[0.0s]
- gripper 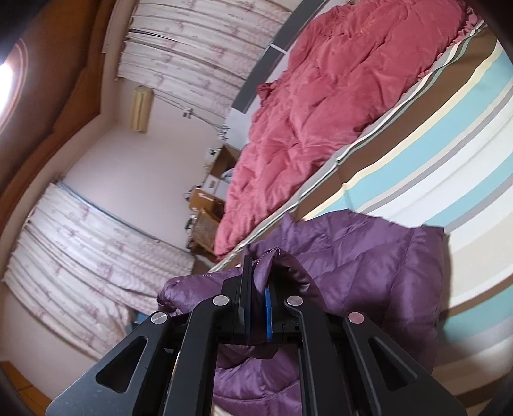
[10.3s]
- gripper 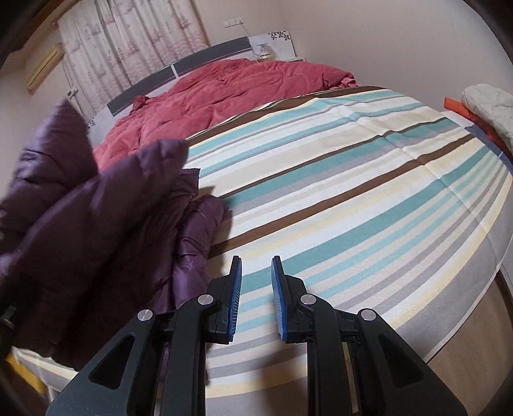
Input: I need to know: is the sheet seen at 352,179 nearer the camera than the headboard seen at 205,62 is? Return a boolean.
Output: True
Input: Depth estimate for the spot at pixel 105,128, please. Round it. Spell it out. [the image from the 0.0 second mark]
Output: Two hundred twenty-three centimetres
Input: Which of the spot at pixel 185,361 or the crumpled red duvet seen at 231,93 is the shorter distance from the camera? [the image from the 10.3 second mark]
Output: The spot at pixel 185,361
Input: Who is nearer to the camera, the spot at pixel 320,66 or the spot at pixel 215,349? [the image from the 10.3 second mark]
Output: The spot at pixel 215,349
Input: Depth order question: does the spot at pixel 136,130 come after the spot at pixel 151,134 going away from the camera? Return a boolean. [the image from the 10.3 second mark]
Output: True
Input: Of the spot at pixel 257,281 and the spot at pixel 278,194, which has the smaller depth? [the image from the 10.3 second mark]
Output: The spot at pixel 257,281
